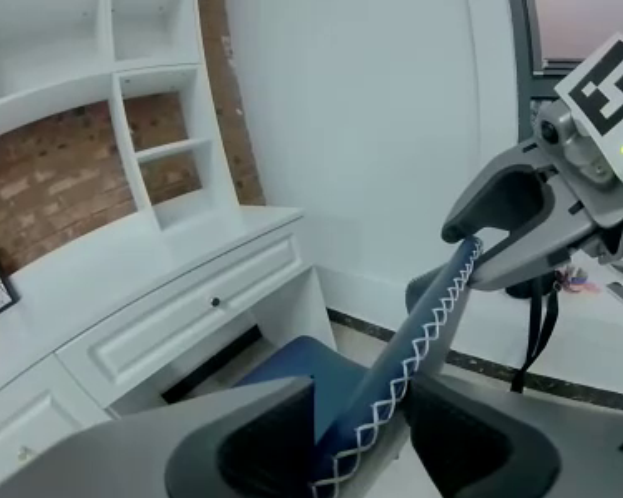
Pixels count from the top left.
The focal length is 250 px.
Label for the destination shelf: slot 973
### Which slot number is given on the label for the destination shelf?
The label gives slot number 973.

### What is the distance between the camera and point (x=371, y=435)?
7 cm

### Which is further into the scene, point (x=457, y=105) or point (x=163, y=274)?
Point (x=457, y=105)

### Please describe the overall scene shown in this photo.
The photo shows an indoor room with white furniture that has shelves and drawers, standing against a brick-patterned wall. In the foreground, robotic gripper jaws are positioned around a dark blue item with pale zigzag stitching along its edge. Another gripper bearing a black and white marker is visible on the right.

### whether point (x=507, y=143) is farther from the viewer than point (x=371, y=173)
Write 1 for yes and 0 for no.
0

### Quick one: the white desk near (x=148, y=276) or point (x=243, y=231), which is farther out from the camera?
Point (x=243, y=231)

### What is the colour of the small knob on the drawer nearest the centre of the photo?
The knob on that drawer is black.

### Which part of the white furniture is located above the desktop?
The open shelves

